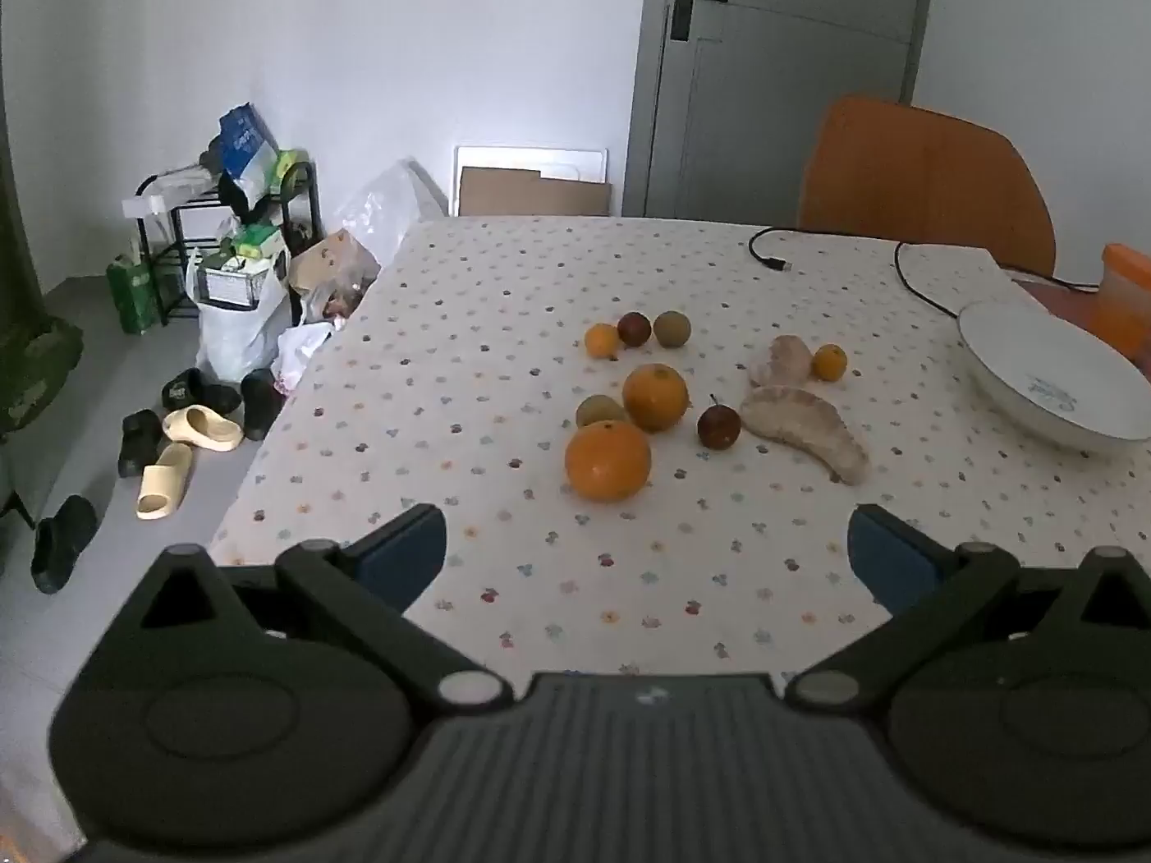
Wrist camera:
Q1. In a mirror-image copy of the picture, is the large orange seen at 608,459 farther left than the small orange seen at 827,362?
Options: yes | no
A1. no

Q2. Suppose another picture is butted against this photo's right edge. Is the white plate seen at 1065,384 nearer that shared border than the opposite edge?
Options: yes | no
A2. yes

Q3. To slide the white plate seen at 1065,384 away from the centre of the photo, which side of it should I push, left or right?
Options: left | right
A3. left

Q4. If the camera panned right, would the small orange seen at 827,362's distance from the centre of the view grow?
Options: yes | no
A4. no

